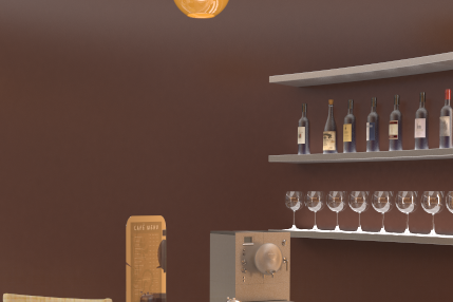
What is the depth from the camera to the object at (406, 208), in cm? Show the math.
Edges: (411, 190), (404, 234)
Real span parallel to the image plane ≈ 23.0 cm
Span in pixels = sqrt((411 - 404)^2 + (234 - 190)^2) = 45 px
Focal length ≈ 940 px
Distance from the camera = focal length * real span / span in pixels = 940 * 23.0 / 45 = 480.4 cm
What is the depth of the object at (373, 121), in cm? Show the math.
Edges: (373, 97), (372, 151)
Real span parallel to the image plane ≈ 29.0 cm
Span in pixels = sqrt((373 - 372)^2 + (151 - 97)^2) = 54 px
Distance from the camera = focal length * real span / span in pixels = 940 * 29.0 / 54 = 504.8 cm
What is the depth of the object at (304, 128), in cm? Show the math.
Edges: (304, 103), (304, 154)
Real span parallel to the image plane ≈ 28.9 cm
Span in pixels = 154 - 103 = 51 px
Distance from the camera = focal length * real span / span in pixels = 940 * 28.9 / 51 = 532.7 cm
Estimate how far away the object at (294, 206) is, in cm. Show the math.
Edges: (293, 190), (293, 230)
Real span parallel to the image plane ≈ 22.8 cm
Span in pixels = 230 - 190 = 40 px
Distance from the camera = focal length * real span / span in pixels = 940 * 22.8 / 40 = 535.8 cm
